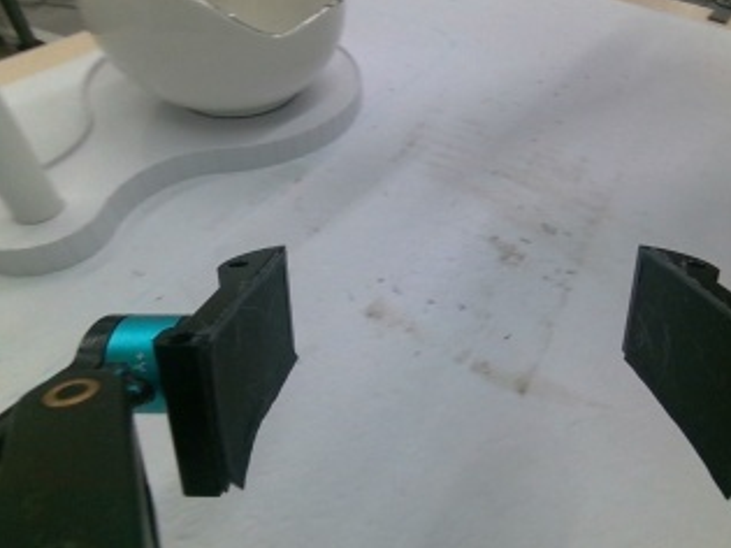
Is the camera closer to the spot at x=488, y=333 than to the spot at x=704, y=242?
=> Yes.
Of the spot at x=254, y=96 and the spot at x=363, y=472, which has the smaller depth?
=> The spot at x=363, y=472.
Estimate the camera's range to the spot at x=630, y=514. Answer in cm. No need to be exact.
=> 16 cm.
Guess how far the spot at x=200, y=231 is from the lens. Answer in cm. No need to be exact.
=> 25 cm.
What depth would a depth sensor at the camera report for the spot at x=504, y=433 (cm)? No need to be exact.
=> 18 cm.
